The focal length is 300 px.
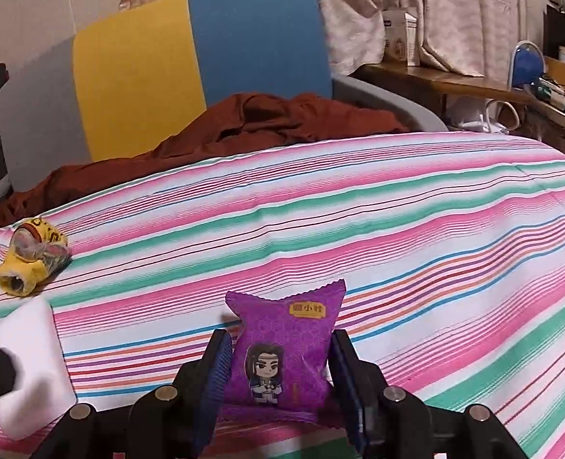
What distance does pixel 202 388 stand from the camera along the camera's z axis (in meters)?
0.076

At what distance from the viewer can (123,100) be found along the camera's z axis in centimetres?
69.8

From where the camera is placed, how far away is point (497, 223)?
0.201 m

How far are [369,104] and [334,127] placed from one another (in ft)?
0.653

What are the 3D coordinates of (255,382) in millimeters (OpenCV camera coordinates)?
(-10, 55, 96)

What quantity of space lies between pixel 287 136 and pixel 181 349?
424mm

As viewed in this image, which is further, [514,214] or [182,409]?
[514,214]

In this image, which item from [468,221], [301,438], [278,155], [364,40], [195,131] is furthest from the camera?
[364,40]

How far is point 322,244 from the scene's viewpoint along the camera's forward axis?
0.202 metres

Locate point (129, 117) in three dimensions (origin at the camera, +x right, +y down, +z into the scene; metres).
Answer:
(-0.432, -0.330, 0.721)

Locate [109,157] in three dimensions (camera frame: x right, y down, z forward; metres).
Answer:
(-0.510, -0.228, 0.757)

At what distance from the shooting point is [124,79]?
675 millimetres

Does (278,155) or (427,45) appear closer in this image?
(278,155)

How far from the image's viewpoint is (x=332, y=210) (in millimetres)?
233

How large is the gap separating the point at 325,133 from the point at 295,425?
1.584 ft

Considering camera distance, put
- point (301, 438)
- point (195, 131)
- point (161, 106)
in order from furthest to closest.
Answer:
point (161, 106)
point (195, 131)
point (301, 438)

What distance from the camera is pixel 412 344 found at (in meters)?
0.132

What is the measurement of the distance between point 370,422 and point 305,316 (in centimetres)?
5.5

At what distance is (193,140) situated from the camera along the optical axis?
0.438m

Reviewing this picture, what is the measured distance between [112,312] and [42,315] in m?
0.054

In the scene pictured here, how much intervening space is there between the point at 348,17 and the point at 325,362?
3.727 ft

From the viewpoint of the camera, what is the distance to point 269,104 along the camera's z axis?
1.635 ft
